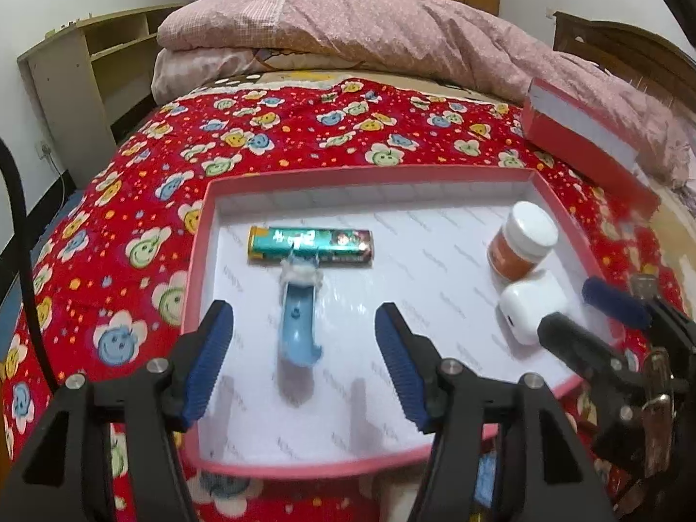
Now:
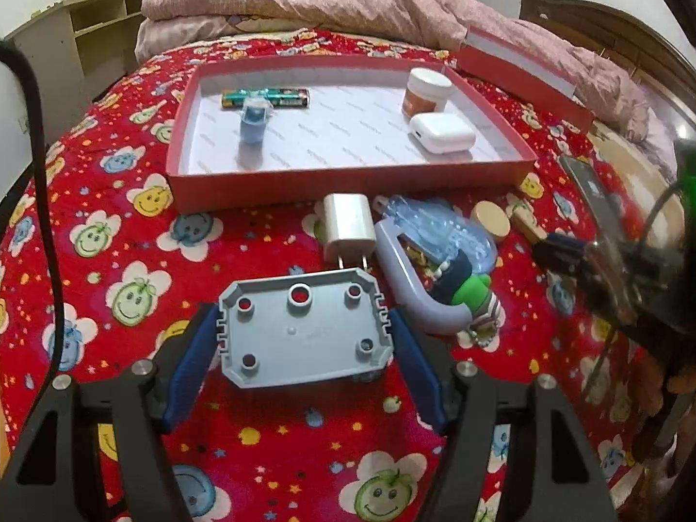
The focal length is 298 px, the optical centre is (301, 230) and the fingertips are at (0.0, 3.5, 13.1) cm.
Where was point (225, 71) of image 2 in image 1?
[251, 188]
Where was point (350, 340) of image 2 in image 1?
out of view
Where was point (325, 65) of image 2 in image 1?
[394, 181]
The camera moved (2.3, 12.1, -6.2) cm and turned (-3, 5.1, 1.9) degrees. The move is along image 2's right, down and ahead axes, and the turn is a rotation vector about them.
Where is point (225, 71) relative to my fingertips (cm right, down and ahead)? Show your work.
In image 1: (251, 188)
Lens distortion: too large to triangulate
Estimated depth: about 26.0 cm
Right of the camera: about -7.6 cm
Down from the camera: about -15.9 cm
From the fingertips = (right, down, depth) - fingertips = (-7.6, -15.9, 26.0) - (0.0, 3.5, 13.1) = (-7.6, -19.4, 12.9) cm
Would the fingertips close on that exact spot? no
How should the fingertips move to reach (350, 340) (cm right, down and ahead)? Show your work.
In image 1: out of view, so can't triangulate
Estimated depth: about 11.1 cm
Right of the camera: about 1.9 cm
Down from the camera: about 4.4 cm
From the fingertips = (right, down, depth) - fingertips = (1.9, 4.4, 11.1) - (0.0, 3.5, 13.1) = (1.9, 0.9, -2.0) cm
Would the fingertips close on that exact spot? yes
